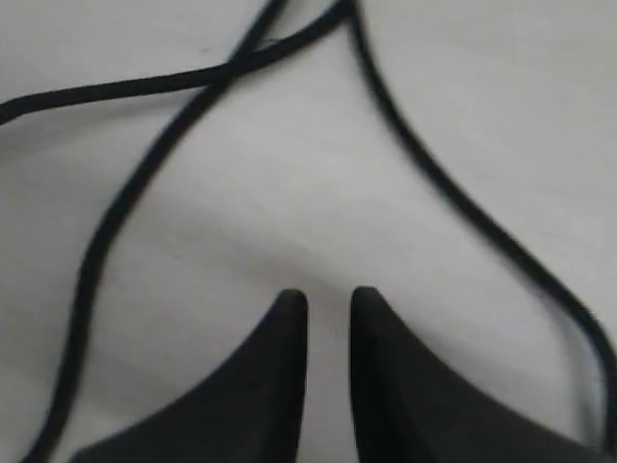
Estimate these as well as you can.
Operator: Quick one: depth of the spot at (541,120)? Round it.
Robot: 0.21m
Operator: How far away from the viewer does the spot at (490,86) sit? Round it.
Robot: 0.21m
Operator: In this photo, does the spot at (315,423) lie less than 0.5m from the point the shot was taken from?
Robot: Yes
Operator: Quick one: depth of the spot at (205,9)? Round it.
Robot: 0.22m
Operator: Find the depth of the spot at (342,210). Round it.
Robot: 0.21m
